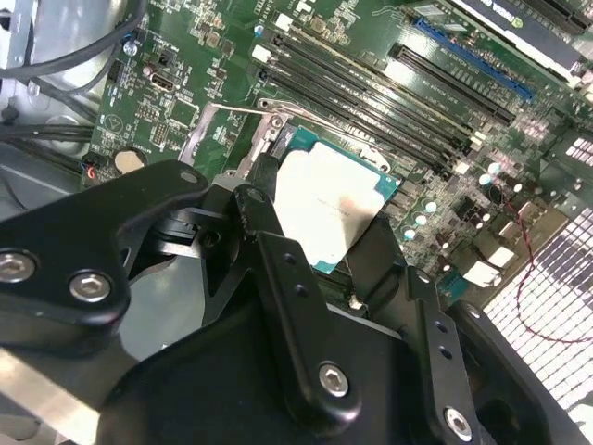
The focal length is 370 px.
Q1. Checking: how far is the point at (167, 289) from my camera right now? Report lengths in centimetres. Tell me briefly.
A1. I'd estimate 25.6 cm.

Q2. quick q: the point at (287, 147) under 19 cm from the cam? Return a boolean.
A2. True

Q3. i need the depth for the point at (495, 80)
Report lengths in centimetres. Tell me briefly.
A3. Estimated at 23.6 cm.

Q4. Tell me the distance from the viewpoint to the point at (211, 19). Report lengths in centimetres. Tell me briefly.
A4. Close to 21.9 cm.

Q5. Is the point at (288, 79) more distant from the camera than 53 cm? Return a boolean.
A5. False

Q6. The point at (288, 79) to the point at (495, 80), how far? Report lengths in centimetres. Tell me briefly.
A6. Around 13.4 cm.

Q7. Work out whether the point at (311, 67) or the point at (310, 168) is the more distant one. Tell me briefly.
A7. Probably the point at (311, 67).

